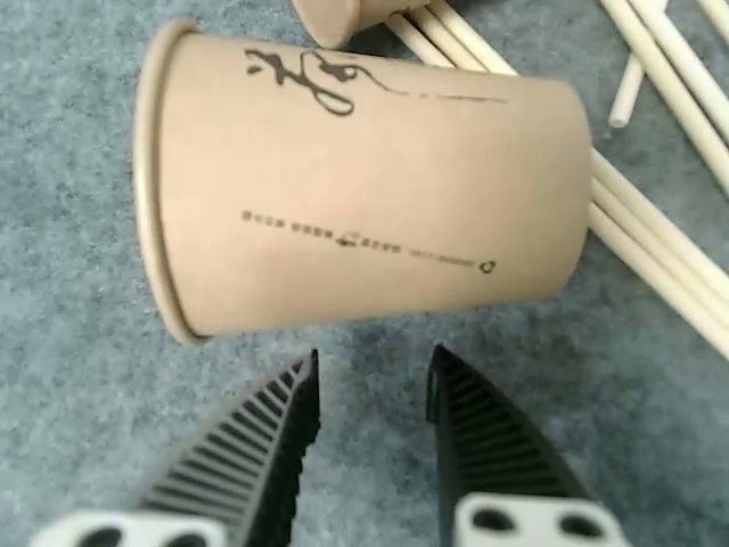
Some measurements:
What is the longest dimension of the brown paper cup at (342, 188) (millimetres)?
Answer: 83
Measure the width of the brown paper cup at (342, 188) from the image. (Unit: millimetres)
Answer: 52
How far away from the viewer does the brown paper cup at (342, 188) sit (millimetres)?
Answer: 91
